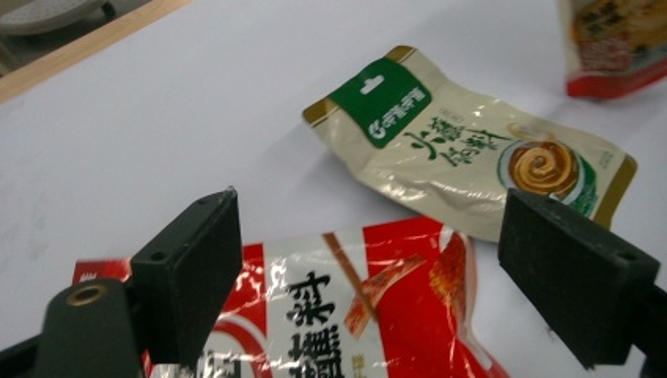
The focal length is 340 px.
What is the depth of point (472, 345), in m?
0.152
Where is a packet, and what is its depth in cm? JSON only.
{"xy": [430, 139], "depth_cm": 22.2}
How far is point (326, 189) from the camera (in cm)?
22.5
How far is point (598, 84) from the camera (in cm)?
23.2
